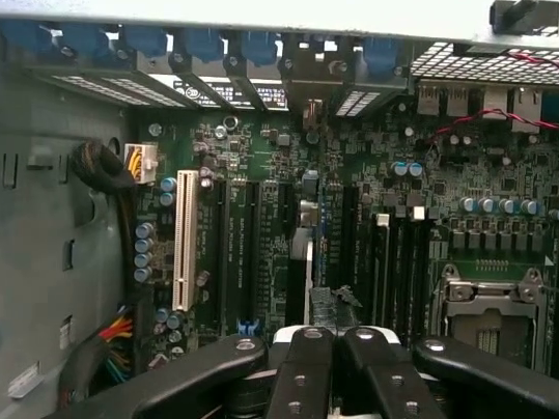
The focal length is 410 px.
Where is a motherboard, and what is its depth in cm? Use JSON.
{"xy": [427, 227], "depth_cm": 25.6}
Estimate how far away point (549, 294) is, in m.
0.267
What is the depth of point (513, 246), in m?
0.262
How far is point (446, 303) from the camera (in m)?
0.260
